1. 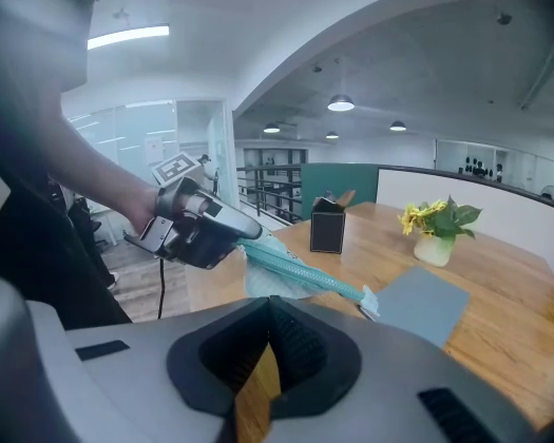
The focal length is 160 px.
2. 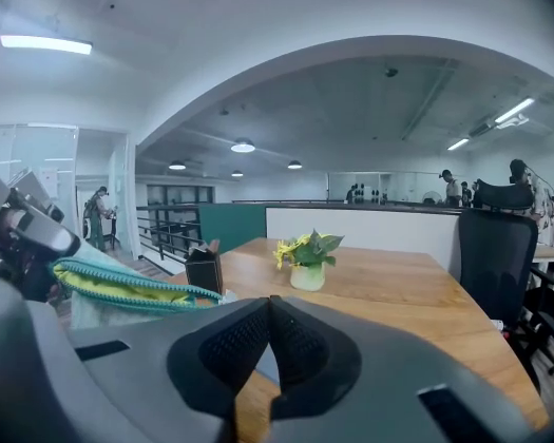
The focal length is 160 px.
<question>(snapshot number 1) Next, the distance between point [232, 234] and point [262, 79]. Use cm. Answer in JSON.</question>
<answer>{"value_cm": 237}</answer>
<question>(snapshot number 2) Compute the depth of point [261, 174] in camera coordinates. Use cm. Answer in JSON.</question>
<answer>{"value_cm": 556}</answer>
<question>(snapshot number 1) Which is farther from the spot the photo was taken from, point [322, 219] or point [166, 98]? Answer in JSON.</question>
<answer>{"value": "point [166, 98]"}</answer>
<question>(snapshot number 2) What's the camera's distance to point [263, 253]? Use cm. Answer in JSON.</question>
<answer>{"value_cm": 78}</answer>
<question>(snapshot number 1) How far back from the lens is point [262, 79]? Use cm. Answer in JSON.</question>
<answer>{"value_cm": 165}</answer>
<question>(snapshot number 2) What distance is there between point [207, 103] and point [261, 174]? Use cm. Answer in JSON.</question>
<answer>{"value_cm": 410}</answer>
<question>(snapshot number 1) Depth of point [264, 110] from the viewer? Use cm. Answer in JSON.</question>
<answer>{"value_cm": 396}</answer>
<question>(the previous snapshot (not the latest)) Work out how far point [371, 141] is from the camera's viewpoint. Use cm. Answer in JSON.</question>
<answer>{"value_cm": 436}</answer>
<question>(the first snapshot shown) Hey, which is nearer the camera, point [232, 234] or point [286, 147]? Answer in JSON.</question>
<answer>{"value": "point [232, 234]"}</answer>
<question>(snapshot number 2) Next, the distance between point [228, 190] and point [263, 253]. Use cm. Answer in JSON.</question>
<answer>{"value_cm": 510}</answer>
